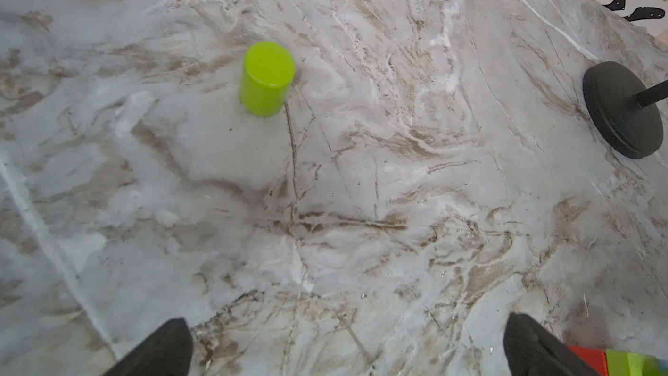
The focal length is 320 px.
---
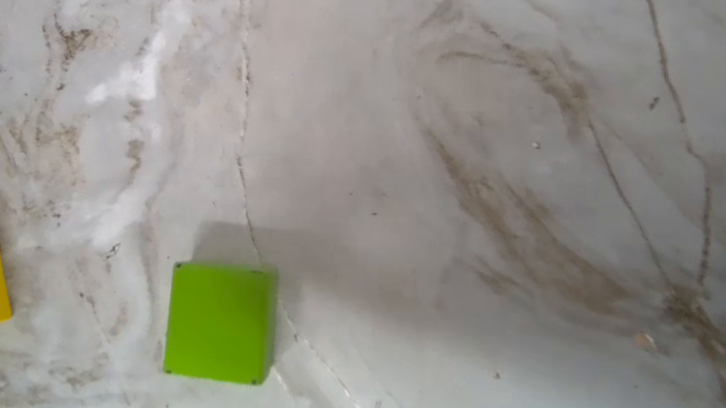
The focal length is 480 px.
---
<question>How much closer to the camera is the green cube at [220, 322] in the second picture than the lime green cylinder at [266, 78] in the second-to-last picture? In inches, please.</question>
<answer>1.9 in</answer>
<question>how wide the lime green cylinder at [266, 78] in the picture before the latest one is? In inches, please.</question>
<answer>1.0 in</answer>
